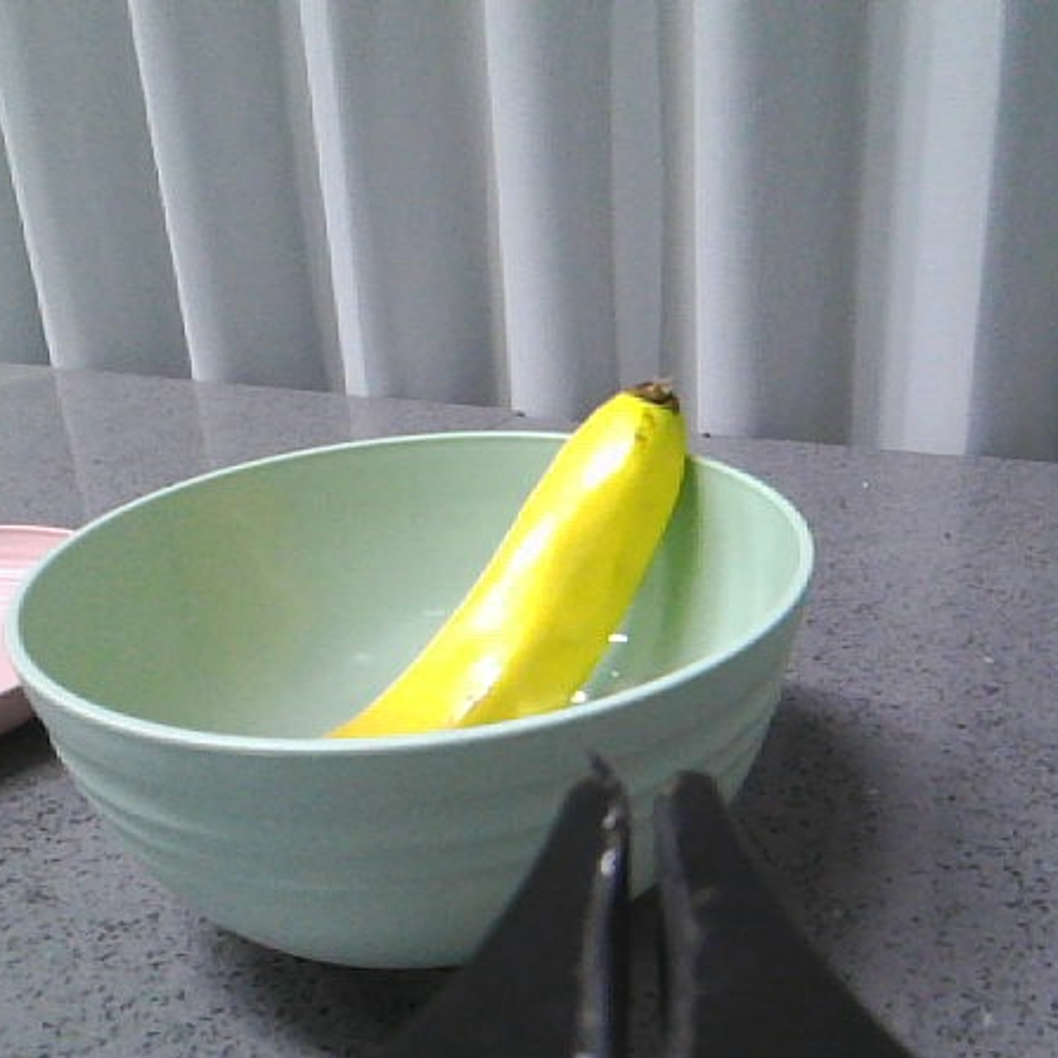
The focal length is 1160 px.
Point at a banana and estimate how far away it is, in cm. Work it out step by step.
Pixel: (524, 640)
Edges: (493, 556), (604, 645)
Apparent size = sqrt((604 - 493)^2 + (645 - 556)^2) = 142 px
Actual size: about 4.2 cm
Depth = focal length * actual size / apparent size = 1160 * 4.2 / 142 = 34.3 cm
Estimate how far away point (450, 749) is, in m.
0.209
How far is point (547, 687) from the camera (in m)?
0.328
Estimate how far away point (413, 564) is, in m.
0.386
